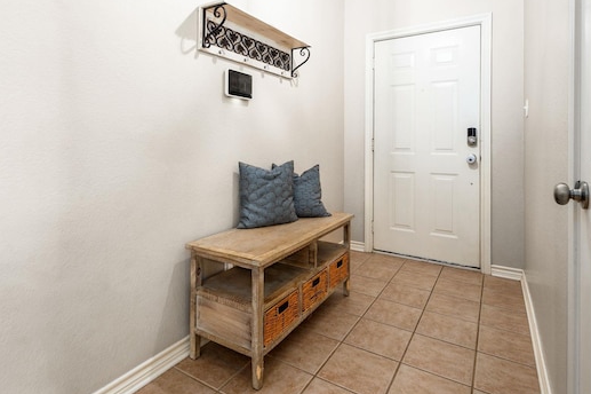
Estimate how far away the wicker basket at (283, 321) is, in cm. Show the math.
Endpoints: (298, 289), (264, 345)
True size ~ 31.4 cm
Size in pixels = sqrt((298 - 264)**2 + (345 - 289)**2) = 66 px
Focal length ~ 320 px
Distance = focal length * true size / size in pixels = 320 * 31.4 / 66 = 152.2 cm
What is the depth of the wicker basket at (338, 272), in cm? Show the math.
Endpoints: (347, 252), (330, 288)
True size ~ 26.3 cm
Size in pixels = sqrt((347 - 330)**2 + (288 - 252)**2) = 40 px
Distance = focal length * true size / size in pixels = 320 * 26.3 / 40 = 210.4 cm
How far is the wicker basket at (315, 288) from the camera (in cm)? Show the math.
Endpoints: (325, 270), (302, 311)
True size ~ 26.6 cm
Size in pixels = sqrt((325 - 302)**2 + (311 - 270)**2) = 47 px
Distance = focal length * true size / size in pixels = 320 * 26.6 / 47 = 181.1 cm
